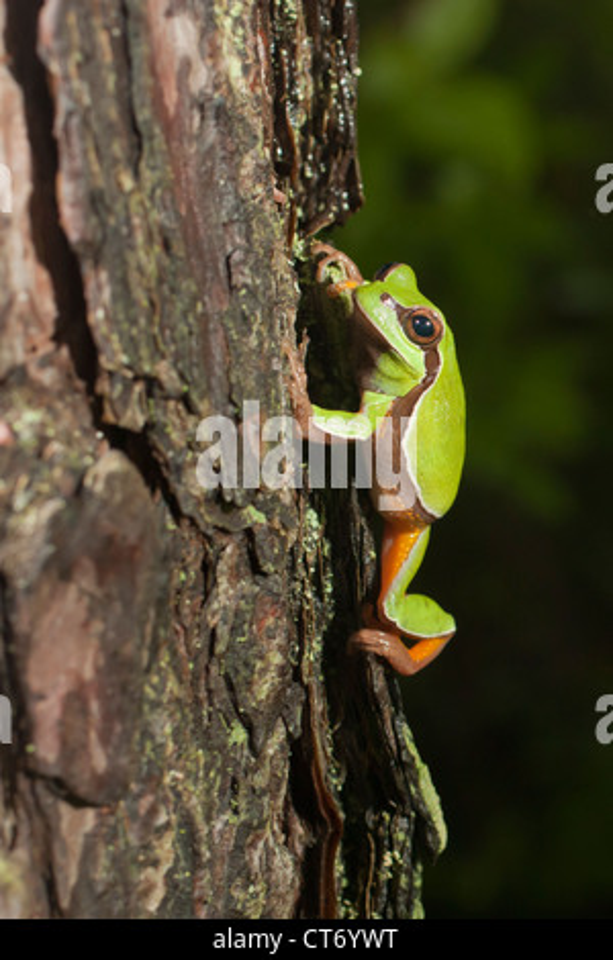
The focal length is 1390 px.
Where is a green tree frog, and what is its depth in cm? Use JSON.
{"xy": [397, 444], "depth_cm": 19.6}
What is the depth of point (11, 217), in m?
0.15
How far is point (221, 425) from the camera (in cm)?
16.2
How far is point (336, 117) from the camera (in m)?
0.19
